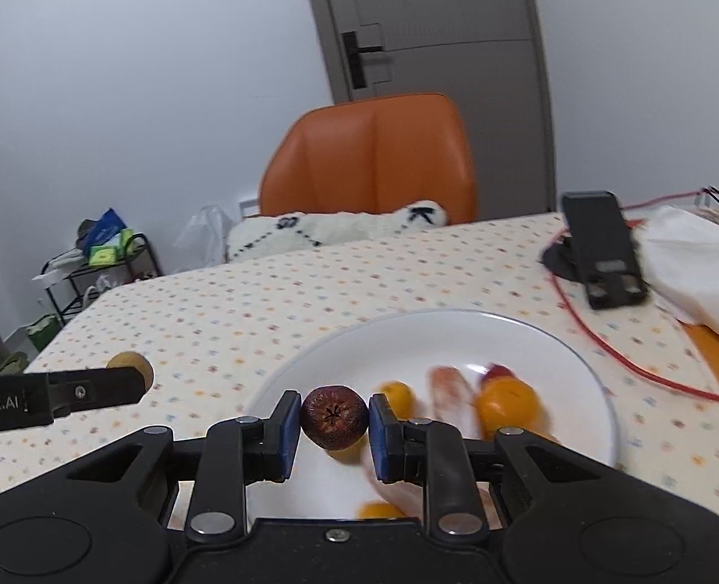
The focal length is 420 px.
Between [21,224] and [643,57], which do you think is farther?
[21,224]

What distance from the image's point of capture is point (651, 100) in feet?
2.74

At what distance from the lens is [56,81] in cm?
146.1

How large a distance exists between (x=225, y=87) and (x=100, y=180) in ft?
2.57

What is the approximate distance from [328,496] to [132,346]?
0.31m

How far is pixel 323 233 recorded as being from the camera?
2.604 feet

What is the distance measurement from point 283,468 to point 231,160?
1.79m

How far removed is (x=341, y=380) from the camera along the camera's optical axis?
0.28 metres

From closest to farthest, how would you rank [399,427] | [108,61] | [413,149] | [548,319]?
[399,427]
[548,319]
[413,149]
[108,61]

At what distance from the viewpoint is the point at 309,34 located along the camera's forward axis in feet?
4.72

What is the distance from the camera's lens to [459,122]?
2.286 feet

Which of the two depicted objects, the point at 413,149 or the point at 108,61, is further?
the point at 108,61

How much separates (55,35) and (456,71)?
1869mm

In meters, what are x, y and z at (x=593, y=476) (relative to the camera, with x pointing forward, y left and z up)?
(0.069, -0.047, -0.036)

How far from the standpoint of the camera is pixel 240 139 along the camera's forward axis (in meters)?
1.65

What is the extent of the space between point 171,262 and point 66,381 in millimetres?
1985

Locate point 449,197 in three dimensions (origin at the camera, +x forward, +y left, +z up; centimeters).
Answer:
(70.4, -15.5, 16.2)

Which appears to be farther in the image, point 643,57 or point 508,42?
point 508,42

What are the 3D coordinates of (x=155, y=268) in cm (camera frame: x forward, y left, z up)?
(190.4, 99.9, 12.1)

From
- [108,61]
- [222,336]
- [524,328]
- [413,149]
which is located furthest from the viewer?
[108,61]

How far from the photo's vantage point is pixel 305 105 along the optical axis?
62.34 inches

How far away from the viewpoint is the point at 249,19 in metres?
1.40

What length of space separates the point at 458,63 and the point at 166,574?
1.77m
